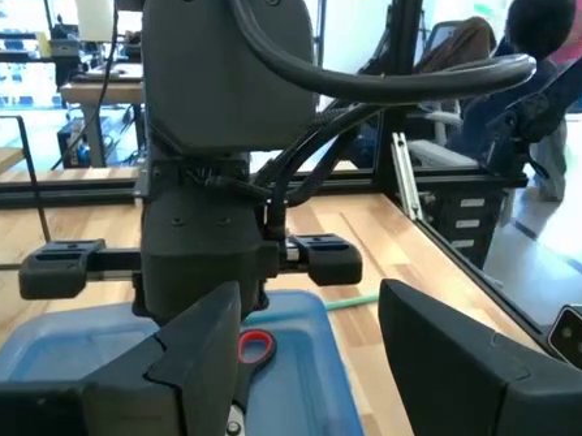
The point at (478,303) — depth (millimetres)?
467 millimetres

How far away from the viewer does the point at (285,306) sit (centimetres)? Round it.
42 centimetres

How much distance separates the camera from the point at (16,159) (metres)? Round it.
0.41 metres

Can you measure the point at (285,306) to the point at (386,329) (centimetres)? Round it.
32 centimetres

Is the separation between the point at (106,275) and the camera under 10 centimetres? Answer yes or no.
No

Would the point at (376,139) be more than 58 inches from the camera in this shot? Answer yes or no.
No

